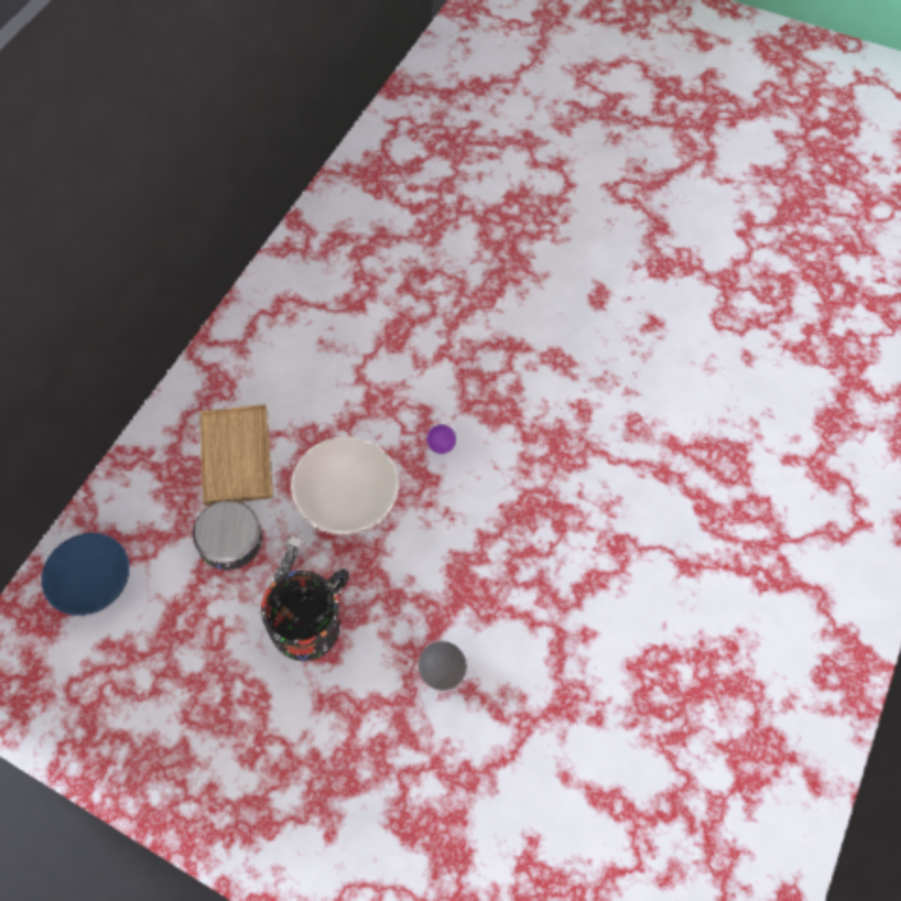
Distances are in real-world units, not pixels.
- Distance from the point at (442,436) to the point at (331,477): 155 mm
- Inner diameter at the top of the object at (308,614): 81 mm
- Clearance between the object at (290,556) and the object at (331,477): 24 mm
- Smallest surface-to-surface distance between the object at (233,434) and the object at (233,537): 10 mm
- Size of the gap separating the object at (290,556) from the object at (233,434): 66 mm
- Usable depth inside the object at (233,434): 9 mm
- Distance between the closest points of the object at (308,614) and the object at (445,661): 101 mm
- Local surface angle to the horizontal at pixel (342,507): 1 deg
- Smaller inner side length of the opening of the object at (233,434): 86 mm
